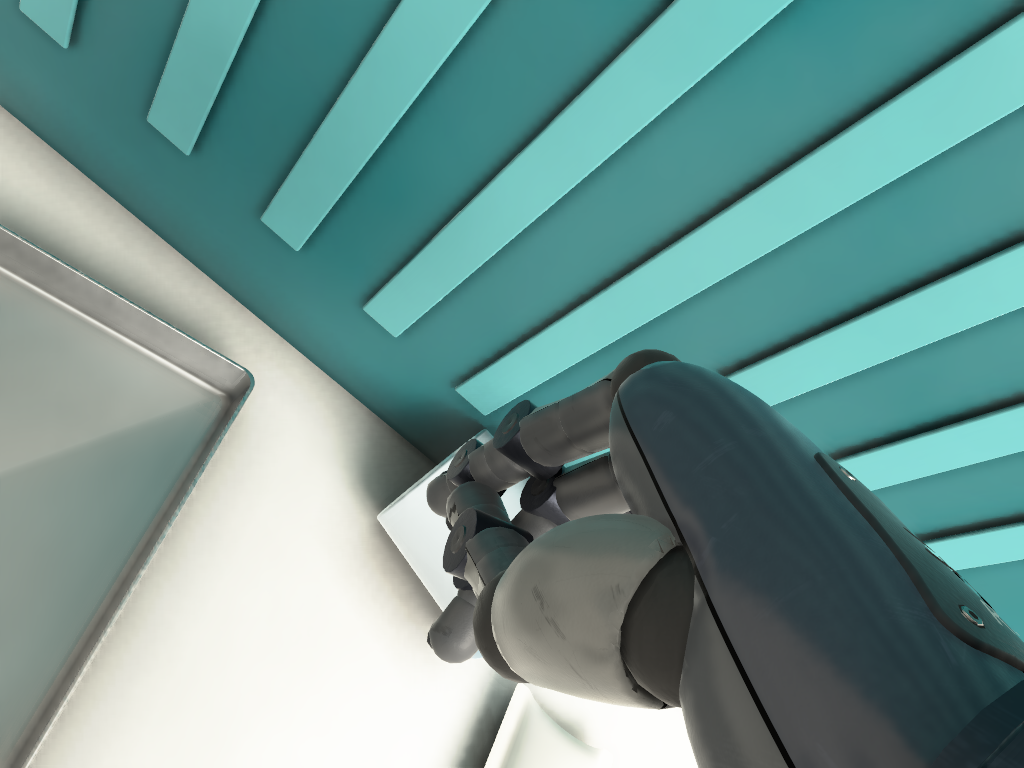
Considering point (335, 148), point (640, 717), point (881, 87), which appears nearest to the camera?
point (881, 87)

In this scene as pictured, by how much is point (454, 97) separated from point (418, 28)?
0.107ft

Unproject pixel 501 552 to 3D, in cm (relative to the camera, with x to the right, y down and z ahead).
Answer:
(-0.2, 3.7, 14.9)

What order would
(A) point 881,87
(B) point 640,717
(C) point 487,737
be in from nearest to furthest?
(A) point 881,87 → (C) point 487,737 → (B) point 640,717

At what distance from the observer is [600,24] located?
0.884ft

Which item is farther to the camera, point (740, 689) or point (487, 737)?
point (487, 737)

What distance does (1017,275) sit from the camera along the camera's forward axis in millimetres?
271

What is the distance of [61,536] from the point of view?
1.187 feet

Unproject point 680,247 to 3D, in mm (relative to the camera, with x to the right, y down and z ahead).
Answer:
(78, -63, 317)

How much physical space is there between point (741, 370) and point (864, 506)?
0.269m

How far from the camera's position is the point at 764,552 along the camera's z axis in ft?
0.284

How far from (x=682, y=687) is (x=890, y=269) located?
0.266m

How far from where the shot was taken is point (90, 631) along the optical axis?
35.3cm

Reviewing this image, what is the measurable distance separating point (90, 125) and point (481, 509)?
1.270 ft

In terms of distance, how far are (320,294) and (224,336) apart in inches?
3.06

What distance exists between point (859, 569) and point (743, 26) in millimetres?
227

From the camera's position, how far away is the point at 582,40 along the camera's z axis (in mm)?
276

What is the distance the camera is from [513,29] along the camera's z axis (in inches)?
11.13

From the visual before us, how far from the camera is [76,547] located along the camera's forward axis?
0.364 meters

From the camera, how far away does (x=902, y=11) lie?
0.232m

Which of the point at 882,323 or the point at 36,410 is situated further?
the point at 36,410

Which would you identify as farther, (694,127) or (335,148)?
(335,148)

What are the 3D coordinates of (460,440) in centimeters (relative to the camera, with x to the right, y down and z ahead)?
(-3.7, 4.1, 49.5)
